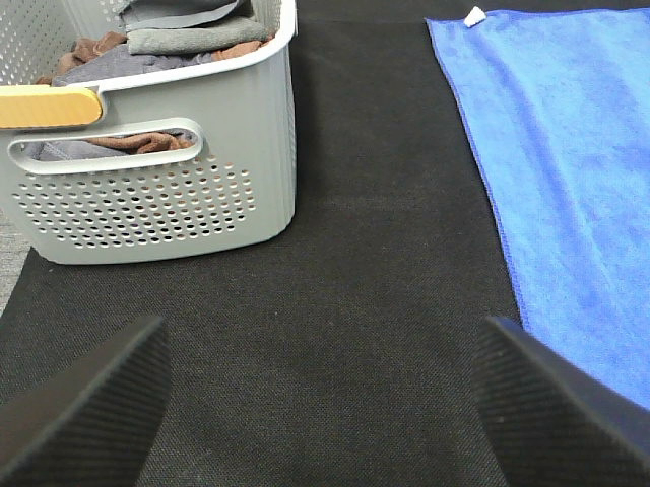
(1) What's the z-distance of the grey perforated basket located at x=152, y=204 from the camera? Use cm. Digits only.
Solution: 38.2
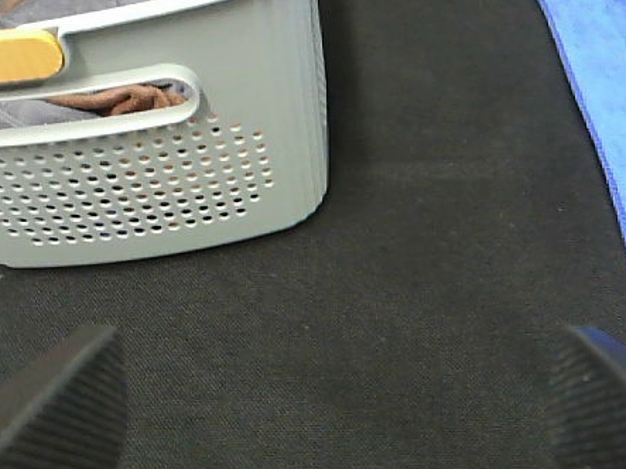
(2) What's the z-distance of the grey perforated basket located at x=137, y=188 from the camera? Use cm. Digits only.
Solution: 39.6
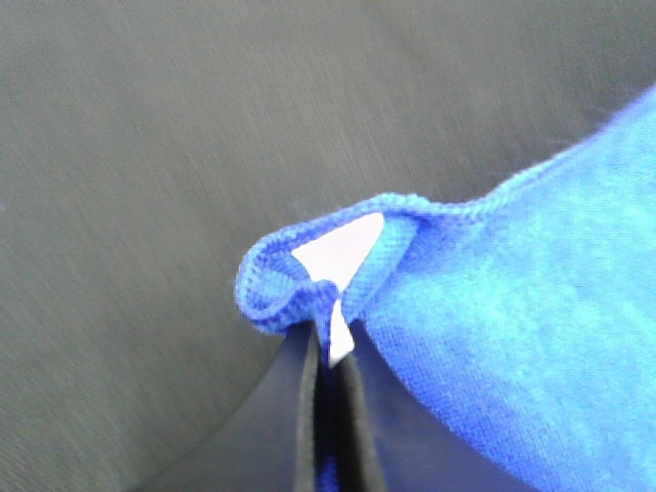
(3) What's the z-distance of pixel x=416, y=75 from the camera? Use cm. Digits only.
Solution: 33.8
